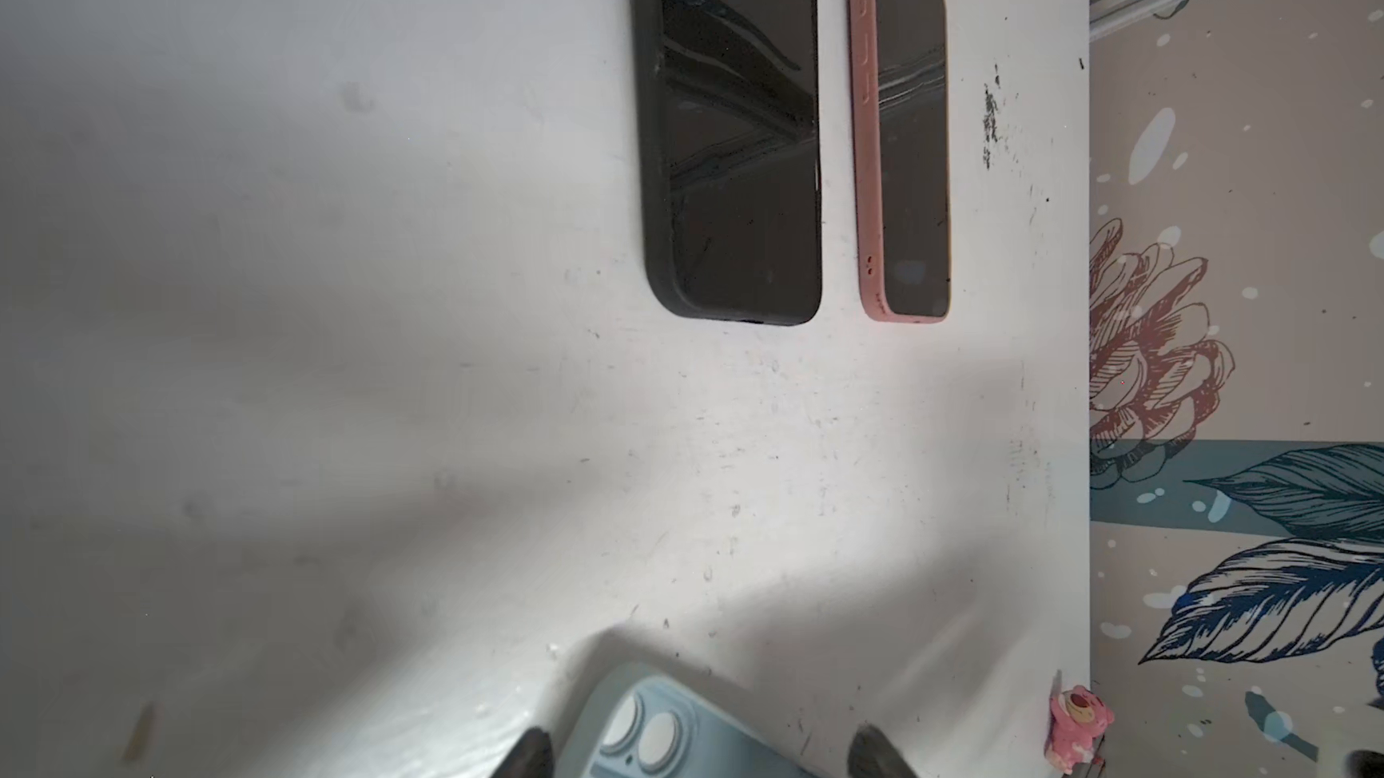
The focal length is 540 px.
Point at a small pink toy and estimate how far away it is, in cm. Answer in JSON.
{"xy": [1078, 708], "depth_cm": 44.0}
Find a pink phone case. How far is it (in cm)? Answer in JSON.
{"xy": [875, 232], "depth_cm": 22.3}
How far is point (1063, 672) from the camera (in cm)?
47.8
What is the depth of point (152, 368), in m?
0.083
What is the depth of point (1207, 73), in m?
0.507
